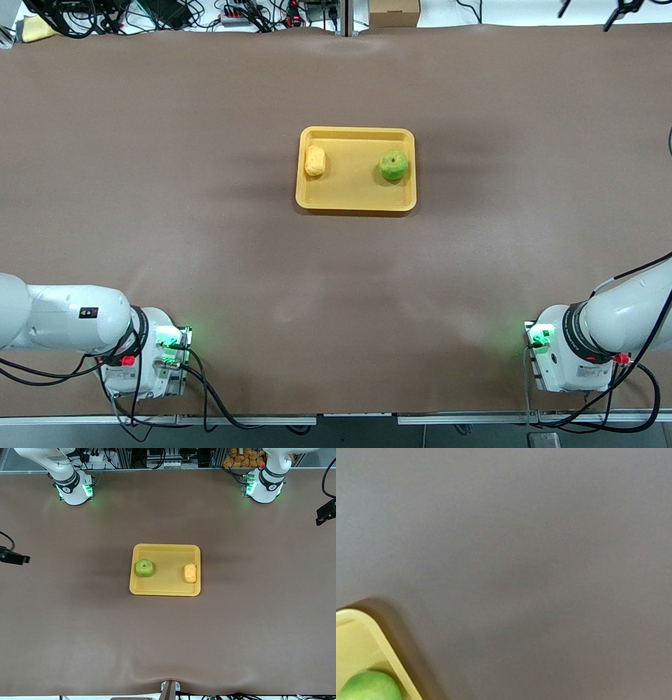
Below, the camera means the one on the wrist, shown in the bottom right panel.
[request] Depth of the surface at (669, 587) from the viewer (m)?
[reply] 0.538
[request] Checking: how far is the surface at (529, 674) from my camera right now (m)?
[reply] 0.613
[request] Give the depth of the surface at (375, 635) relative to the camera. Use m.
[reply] 0.596
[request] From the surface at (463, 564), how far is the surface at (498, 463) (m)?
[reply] 0.132
